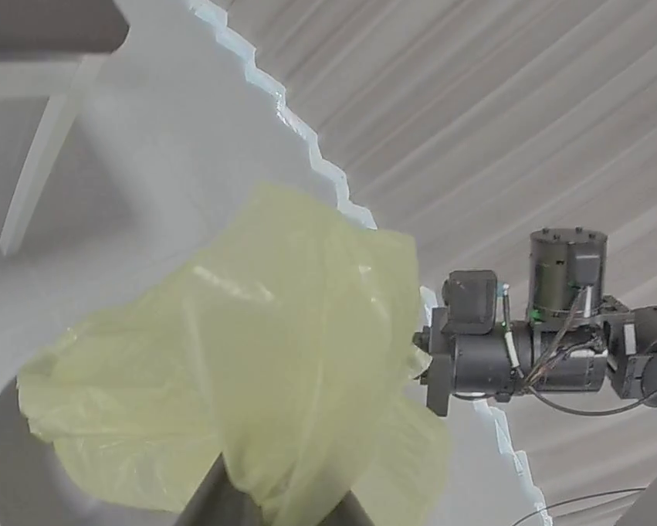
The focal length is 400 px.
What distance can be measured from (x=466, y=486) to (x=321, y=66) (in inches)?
58.44

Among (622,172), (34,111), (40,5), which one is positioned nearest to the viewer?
(40,5)

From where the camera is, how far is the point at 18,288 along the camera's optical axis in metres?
0.50

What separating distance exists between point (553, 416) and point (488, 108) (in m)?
1.11

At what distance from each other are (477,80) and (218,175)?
2.818 ft

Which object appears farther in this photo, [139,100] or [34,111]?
[139,100]

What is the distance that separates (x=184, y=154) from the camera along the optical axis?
929 millimetres

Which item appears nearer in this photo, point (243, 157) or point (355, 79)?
point (243, 157)

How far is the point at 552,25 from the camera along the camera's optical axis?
1.02m

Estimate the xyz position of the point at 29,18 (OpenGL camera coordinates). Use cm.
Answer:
(-21.4, 17.7, -20.8)

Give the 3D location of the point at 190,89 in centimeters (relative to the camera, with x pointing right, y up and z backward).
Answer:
(-40.6, 51.8, -108.3)

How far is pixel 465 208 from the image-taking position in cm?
131.7

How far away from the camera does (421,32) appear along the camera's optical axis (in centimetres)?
120.9

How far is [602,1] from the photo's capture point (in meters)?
0.93

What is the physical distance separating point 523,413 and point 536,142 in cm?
96.8

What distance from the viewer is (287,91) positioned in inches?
57.37

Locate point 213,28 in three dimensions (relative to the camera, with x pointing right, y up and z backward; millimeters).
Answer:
(-447, 953, -1414)

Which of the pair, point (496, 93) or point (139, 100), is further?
point (496, 93)

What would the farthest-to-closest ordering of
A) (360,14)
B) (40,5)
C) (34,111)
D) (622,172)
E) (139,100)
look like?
(360,14) → (622,172) → (139,100) → (34,111) → (40,5)

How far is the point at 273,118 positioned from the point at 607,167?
110.7cm

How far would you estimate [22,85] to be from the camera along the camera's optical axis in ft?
0.88

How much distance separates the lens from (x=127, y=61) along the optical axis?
36.65 inches

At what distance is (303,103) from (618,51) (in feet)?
3.52
